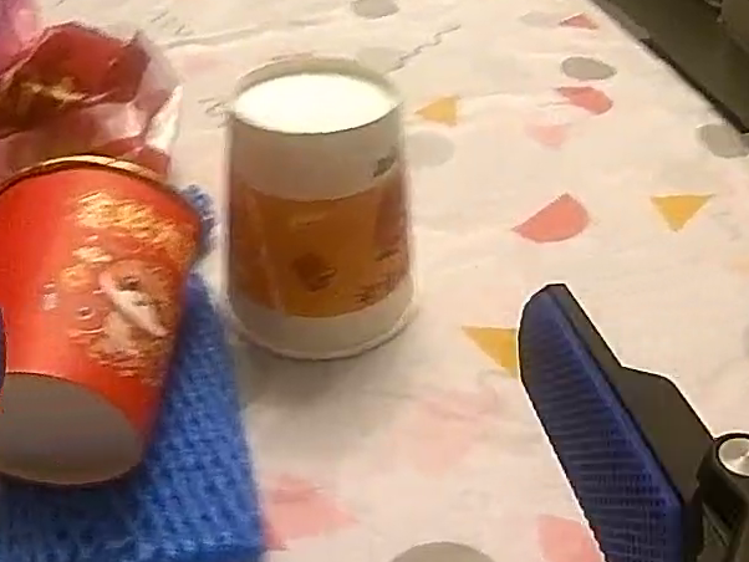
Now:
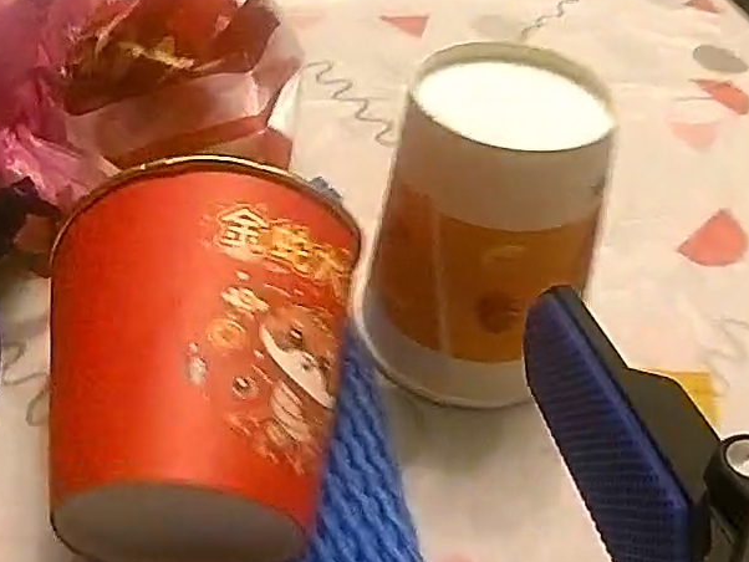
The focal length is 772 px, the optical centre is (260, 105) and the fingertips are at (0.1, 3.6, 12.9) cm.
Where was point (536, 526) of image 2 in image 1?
[359, 450]
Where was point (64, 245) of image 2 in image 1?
out of view
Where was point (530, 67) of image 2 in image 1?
[338, 75]
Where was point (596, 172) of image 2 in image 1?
[383, 148]
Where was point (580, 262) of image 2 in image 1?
[387, 234]
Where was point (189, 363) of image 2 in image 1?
[45, 299]
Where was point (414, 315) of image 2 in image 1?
[253, 281]
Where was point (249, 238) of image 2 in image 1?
[98, 213]
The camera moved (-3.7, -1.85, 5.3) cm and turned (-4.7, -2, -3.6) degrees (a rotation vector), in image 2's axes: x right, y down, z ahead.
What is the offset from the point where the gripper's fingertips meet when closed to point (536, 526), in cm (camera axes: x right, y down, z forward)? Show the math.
Match in image 1: (359, 450)
Lens distortion: too large to triangulate
Estimated depth: about 15.9 cm
Right of the camera: about 6.7 cm
Down from the camera: about 10.3 cm
Offset = (right, down, depth) - fingertips = (6.7, 10.3, 15.9) - (0.1, 3.6, 12.9) = (6.6, 6.7, 3.0) cm
If I closed now, would that point be between the fingertips? no
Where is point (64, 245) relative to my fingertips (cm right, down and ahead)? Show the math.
Match in image 1: out of view, so can't triangulate
Estimated depth: about 18.7 cm
Right of the camera: about -4.9 cm
Down from the camera: about 3.5 cm
Offset = (right, down, depth) - fingertips = (-4.9, 3.5, 18.7) - (0.1, 3.6, 12.9) = (-5.0, -0.1, 5.8) cm
If I closed now, would that point be between the fingertips? no
